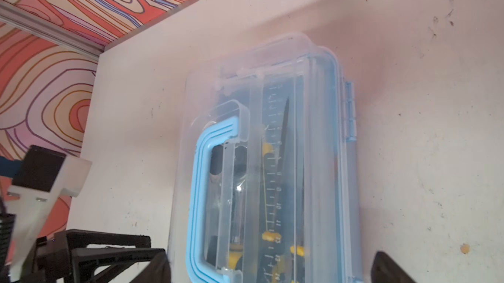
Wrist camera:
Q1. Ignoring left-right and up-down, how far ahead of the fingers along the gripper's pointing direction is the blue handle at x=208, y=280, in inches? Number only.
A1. 3.4

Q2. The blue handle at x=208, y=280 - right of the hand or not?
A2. no

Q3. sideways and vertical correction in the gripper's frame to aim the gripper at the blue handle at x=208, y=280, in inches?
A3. left 2.1; down 5.5

